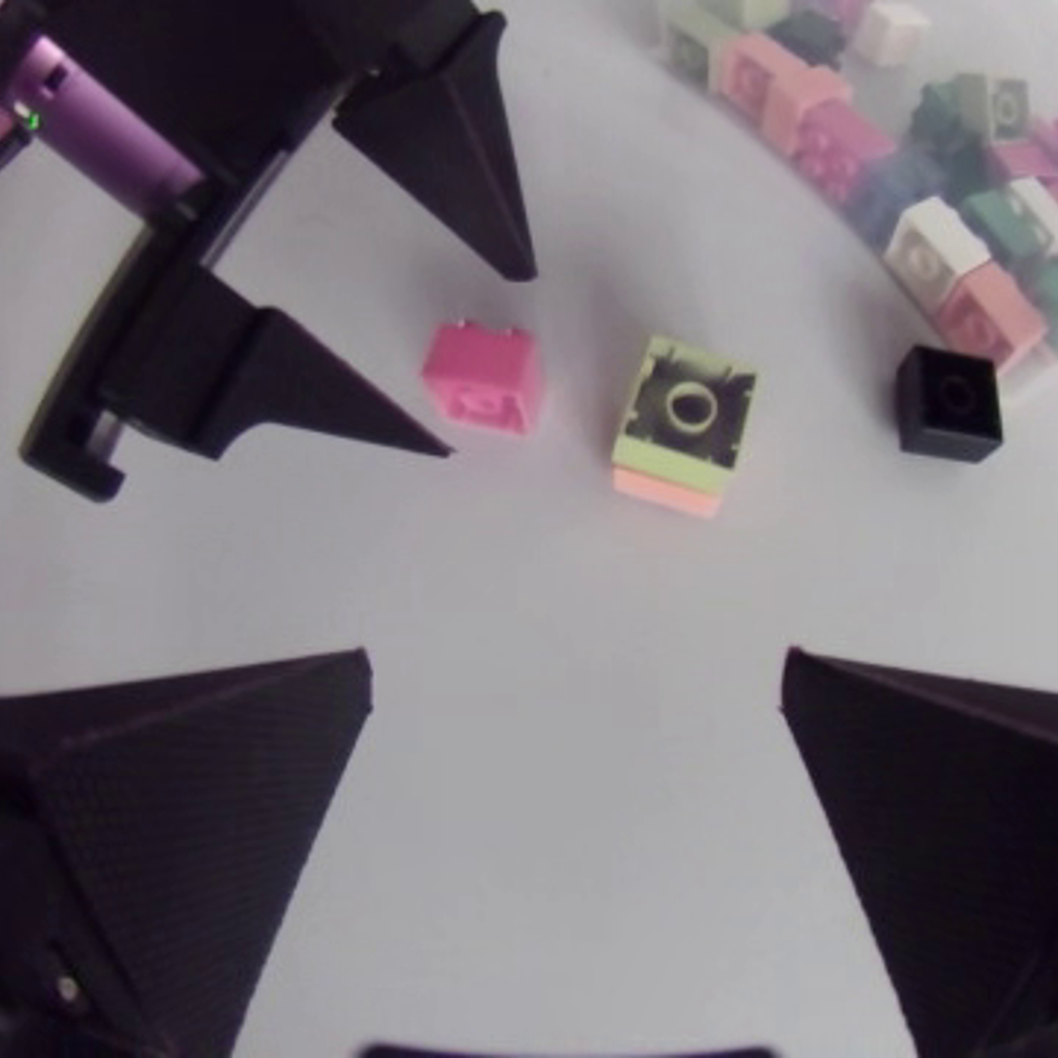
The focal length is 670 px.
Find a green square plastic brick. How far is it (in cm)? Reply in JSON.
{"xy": [692, 395], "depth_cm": 17.5}
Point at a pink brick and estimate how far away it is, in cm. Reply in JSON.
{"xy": [841, 142], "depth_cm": 21.5}
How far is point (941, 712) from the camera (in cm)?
6.1
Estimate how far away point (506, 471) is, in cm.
21.4
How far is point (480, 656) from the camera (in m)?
0.20
